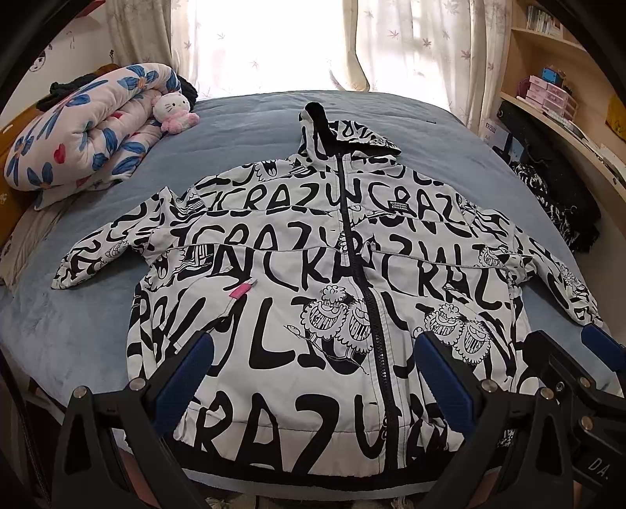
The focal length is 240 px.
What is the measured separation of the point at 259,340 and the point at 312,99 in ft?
3.498

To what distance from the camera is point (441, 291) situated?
32.2cm

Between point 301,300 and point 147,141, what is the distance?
0.861 meters

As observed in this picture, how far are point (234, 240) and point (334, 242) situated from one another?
0.167 metres

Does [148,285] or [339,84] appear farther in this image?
[339,84]

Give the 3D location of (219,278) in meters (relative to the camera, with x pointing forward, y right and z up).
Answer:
(0.317, -0.128, -0.017)

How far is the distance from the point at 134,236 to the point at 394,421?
45.1cm

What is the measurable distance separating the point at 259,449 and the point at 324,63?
57.02 inches

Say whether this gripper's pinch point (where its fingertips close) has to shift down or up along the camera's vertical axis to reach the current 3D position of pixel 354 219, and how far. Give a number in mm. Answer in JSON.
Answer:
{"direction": "up", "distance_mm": 117}

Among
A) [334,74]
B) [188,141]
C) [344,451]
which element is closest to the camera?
[344,451]

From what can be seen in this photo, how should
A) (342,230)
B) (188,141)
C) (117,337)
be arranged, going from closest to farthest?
(117,337) < (342,230) < (188,141)

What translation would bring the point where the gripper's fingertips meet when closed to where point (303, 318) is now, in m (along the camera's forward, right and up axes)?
(0.152, -0.010, -0.028)

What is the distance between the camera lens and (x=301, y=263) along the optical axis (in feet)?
1.179

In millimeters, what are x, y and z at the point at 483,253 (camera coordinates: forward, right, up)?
(359, 315, 22)

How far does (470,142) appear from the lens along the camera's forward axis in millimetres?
687

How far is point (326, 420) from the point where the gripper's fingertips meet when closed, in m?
0.121

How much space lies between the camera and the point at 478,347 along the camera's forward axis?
229 millimetres

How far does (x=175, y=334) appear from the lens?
26.2 centimetres

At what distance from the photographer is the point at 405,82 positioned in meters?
0.974

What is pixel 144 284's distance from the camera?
0.993ft

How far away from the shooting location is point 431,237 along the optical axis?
40.0cm

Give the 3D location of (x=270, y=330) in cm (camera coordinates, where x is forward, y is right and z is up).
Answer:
(25.5, -4.5, -7.1)

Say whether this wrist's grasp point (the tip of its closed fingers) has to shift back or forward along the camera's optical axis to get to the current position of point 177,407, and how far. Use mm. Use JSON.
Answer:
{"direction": "back", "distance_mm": 66}

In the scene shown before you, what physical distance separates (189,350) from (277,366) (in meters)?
0.154

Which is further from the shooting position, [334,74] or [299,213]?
[334,74]

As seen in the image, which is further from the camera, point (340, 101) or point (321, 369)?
point (340, 101)

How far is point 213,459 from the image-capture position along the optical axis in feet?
0.542
